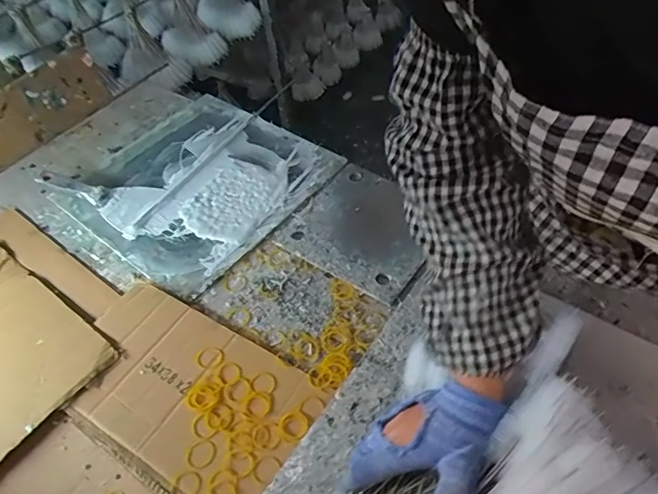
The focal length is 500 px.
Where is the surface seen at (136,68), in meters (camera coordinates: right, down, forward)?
(-0.451, -0.419, 1.175)

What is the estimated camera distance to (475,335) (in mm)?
406

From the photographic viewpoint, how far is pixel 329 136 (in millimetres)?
1901

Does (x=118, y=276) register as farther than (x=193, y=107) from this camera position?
No

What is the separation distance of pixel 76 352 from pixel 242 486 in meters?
0.26

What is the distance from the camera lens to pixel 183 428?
0.53 metres

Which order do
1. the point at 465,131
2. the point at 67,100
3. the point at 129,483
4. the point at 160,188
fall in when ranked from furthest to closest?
the point at 67,100 → the point at 160,188 → the point at 129,483 → the point at 465,131

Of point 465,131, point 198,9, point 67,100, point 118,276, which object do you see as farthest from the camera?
point 198,9

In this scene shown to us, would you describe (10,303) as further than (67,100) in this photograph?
No

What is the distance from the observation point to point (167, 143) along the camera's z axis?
0.85 meters

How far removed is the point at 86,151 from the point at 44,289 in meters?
0.30

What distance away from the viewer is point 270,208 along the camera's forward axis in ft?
2.41

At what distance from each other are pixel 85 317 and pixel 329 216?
342 millimetres

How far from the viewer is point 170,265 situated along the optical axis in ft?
2.22

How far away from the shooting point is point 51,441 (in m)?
0.53

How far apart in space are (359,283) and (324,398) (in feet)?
0.53

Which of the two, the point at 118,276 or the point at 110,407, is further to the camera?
the point at 118,276

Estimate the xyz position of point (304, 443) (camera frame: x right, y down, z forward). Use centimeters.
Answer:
(-2.5, 20.0, 50.9)

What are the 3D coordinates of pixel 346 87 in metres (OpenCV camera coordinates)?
(0.071, -0.626, 1.966)

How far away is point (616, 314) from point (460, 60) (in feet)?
1.35

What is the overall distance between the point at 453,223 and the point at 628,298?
0.34 metres

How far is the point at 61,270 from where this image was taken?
0.68 meters

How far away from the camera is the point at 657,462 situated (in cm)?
47.0
